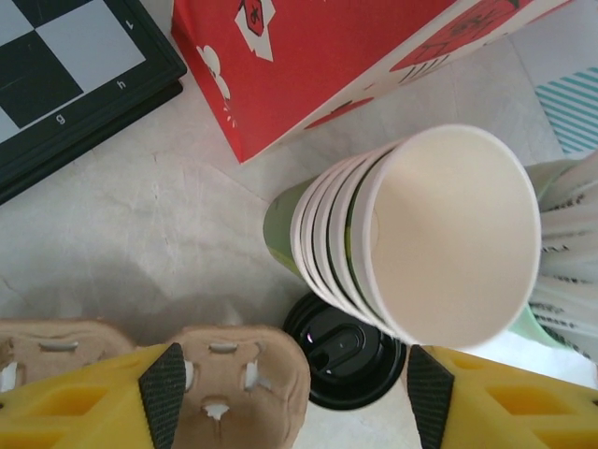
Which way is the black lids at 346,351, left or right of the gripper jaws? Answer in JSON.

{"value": "right"}

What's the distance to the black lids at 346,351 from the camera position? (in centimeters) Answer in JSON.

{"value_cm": 29.6}

